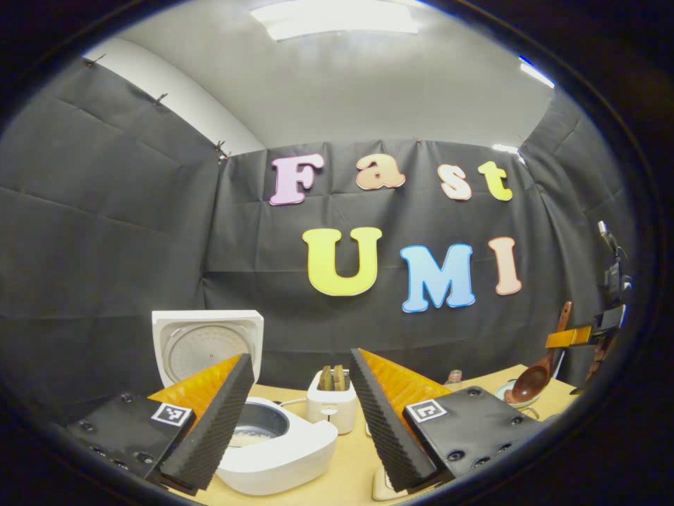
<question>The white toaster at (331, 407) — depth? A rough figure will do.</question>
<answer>443 millimeters.</answer>
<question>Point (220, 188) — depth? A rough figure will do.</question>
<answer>1203 millimeters.</answer>
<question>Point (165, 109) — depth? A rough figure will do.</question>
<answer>696 millimeters.</answer>
